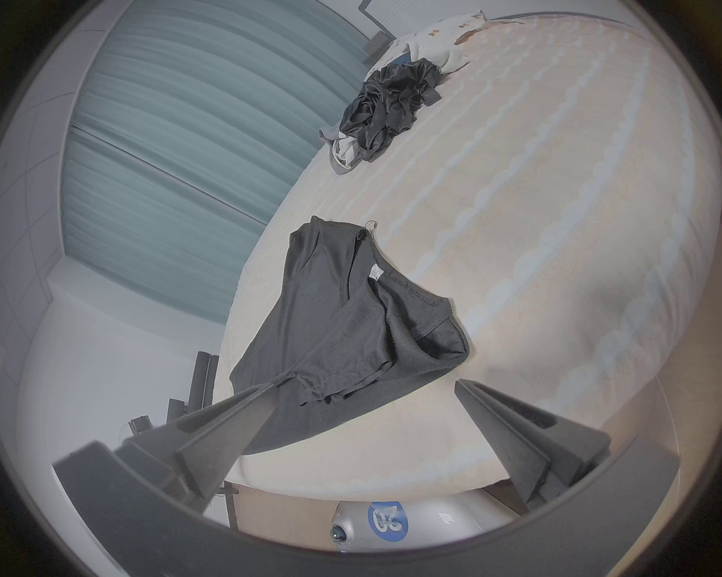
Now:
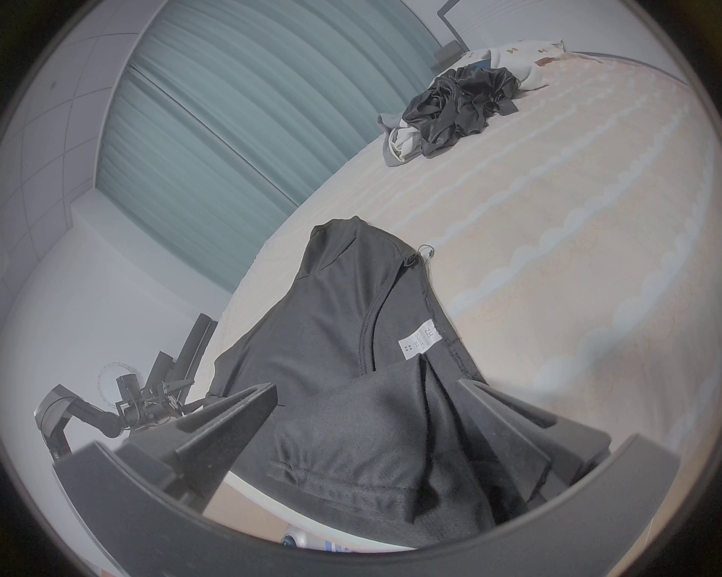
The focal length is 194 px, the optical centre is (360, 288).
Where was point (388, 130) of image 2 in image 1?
[330, 142]
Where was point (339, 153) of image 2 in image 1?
[293, 164]
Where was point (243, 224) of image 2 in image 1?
[218, 254]
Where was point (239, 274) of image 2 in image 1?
[226, 304]
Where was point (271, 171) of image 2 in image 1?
[233, 197]
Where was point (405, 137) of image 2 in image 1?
[346, 147]
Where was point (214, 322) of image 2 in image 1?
[215, 356]
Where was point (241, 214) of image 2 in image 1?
[214, 245]
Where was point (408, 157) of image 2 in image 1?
[353, 163]
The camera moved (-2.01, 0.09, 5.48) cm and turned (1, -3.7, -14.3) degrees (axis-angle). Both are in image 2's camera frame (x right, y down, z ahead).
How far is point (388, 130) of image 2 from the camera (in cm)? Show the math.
In image 1: (330, 142)
Lens distortion: too large to triangulate
Depth ≈ 38.2 cm
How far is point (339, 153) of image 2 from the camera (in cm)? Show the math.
In image 1: (293, 164)
Lens distortion: too large to triangulate
Depth ≈ 131.1 cm
